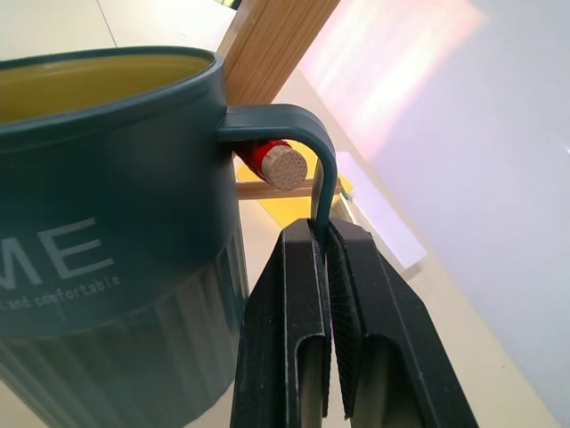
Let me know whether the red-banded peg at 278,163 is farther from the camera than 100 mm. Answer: No
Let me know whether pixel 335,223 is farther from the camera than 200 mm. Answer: No
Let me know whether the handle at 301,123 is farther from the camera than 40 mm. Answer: Yes
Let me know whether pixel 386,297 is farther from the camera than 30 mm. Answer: Yes
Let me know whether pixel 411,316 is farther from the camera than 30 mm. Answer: Yes
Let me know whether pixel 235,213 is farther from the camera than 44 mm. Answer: Yes
